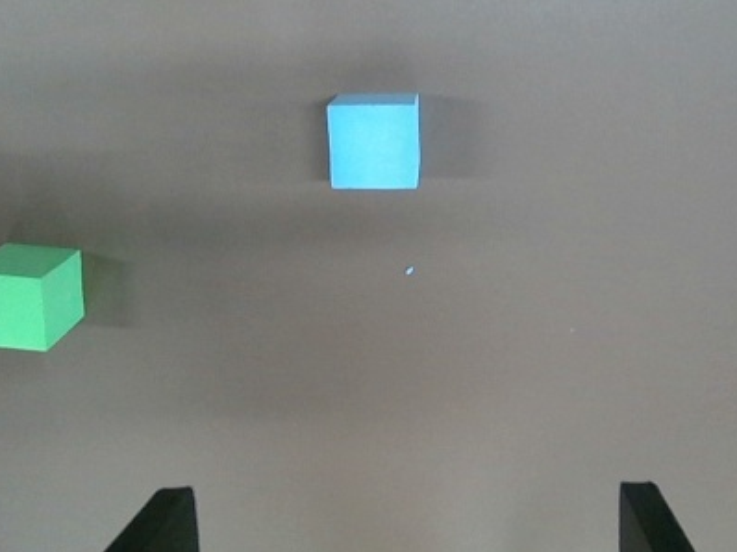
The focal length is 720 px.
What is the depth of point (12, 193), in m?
0.559
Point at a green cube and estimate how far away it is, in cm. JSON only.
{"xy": [21, 289], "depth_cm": 52.0}
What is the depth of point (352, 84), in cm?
53.6
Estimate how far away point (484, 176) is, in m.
0.561
